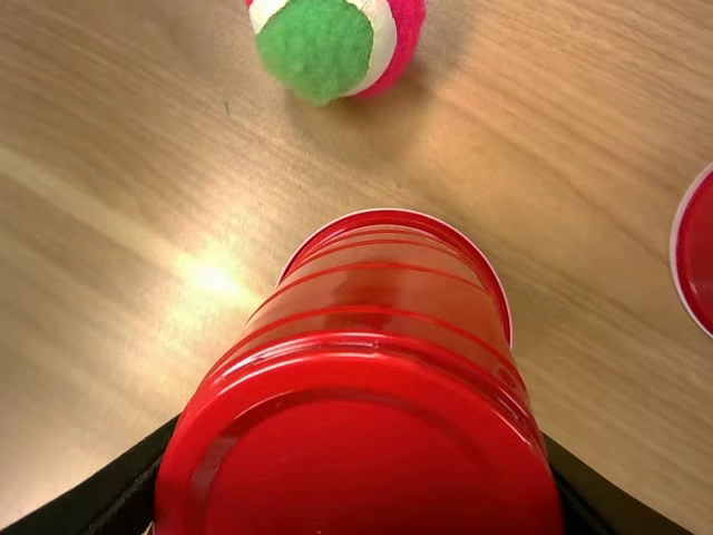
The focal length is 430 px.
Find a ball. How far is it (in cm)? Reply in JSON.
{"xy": [330, 49], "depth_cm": 13.9}
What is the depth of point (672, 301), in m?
0.184
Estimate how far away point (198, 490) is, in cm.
6.8
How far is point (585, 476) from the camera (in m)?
0.062
